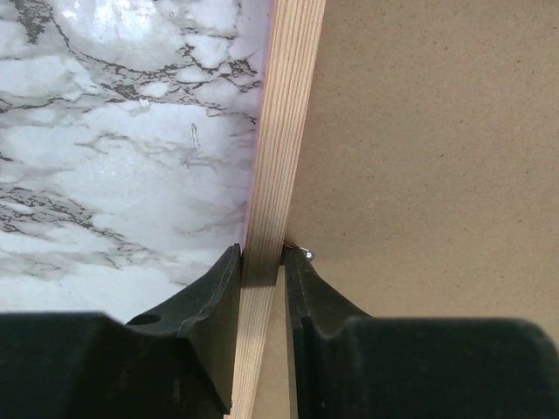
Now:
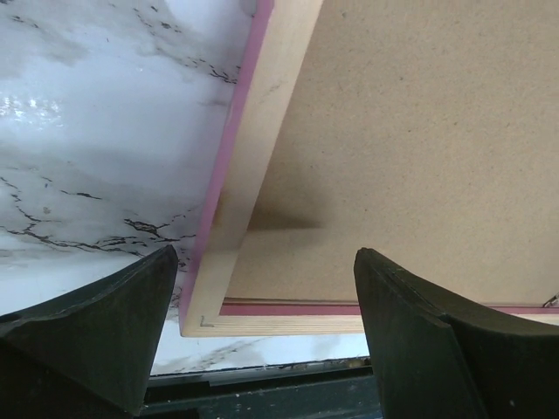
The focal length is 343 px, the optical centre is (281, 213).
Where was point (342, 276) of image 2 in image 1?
out of view
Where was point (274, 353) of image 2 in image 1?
out of view
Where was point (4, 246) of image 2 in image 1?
out of view
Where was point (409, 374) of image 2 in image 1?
on the gripper
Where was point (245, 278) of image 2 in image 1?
out of view
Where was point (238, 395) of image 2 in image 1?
out of view
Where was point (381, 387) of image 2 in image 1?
on the gripper
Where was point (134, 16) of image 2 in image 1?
out of view
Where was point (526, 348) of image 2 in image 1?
on the gripper
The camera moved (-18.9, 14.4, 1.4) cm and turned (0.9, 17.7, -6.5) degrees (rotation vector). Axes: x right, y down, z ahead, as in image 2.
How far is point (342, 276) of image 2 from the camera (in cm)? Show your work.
In image 1: out of view, so can't triangulate
Depth by eye ≈ 20.2 cm
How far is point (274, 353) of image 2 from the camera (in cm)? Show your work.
In image 1: out of view, so can't triangulate
Depth by eye ≈ 22.3 cm
